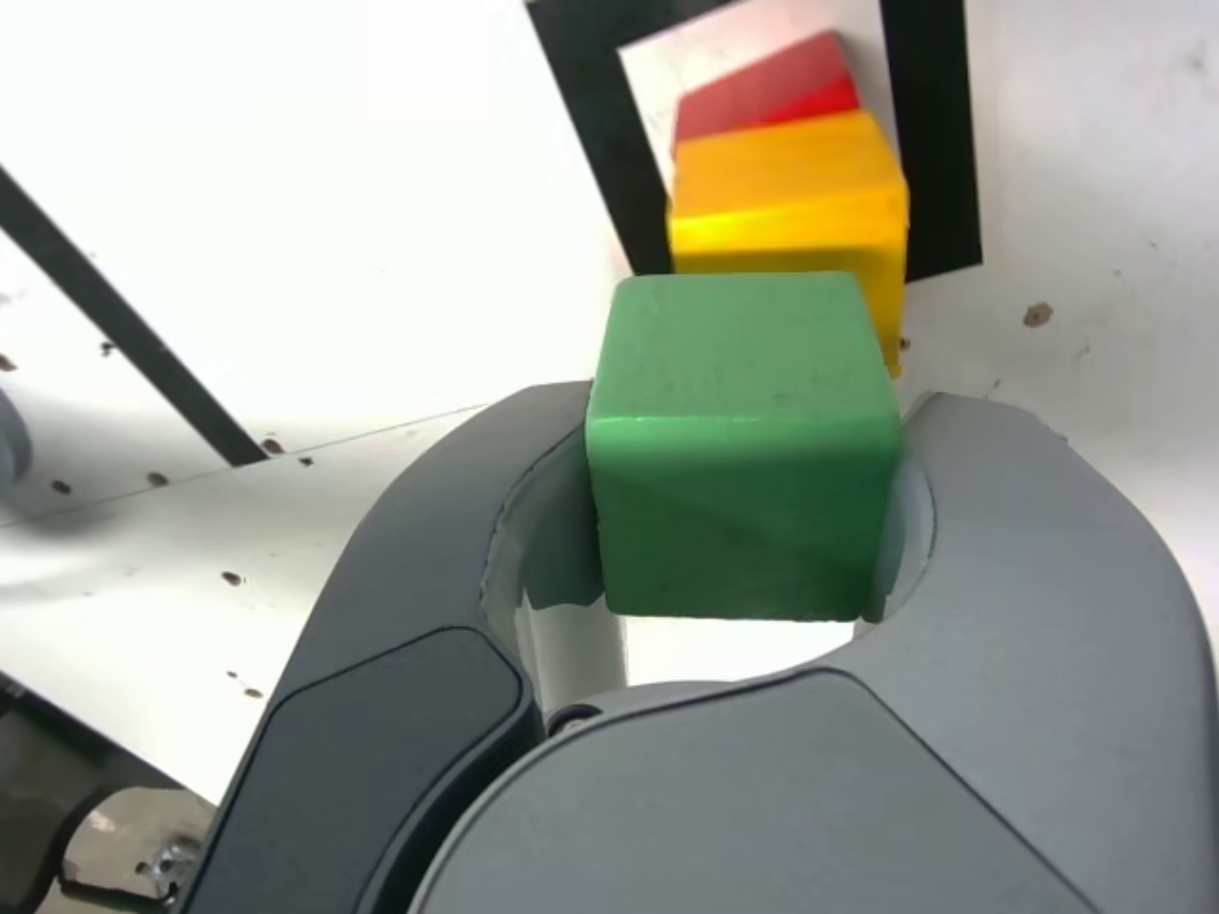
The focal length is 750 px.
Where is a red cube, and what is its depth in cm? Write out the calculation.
Pixel: (766, 86)
Endpoints: (677, 110), (849, 67)
Size in pixels = √((849 − 677)² + (110 − 67)²) = 177 px
Real size ≈ 4.3 cm
Distance = focal length × real size / size in pixels = 750 × 4.3 / 177 = 18.2 cm
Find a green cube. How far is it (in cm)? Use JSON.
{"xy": [743, 440], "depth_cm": 9.2}
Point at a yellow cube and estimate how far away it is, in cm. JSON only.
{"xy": [789, 202], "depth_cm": 12.7}
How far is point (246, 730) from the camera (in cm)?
47.8
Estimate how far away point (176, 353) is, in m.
0.269
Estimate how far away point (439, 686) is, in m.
0.070
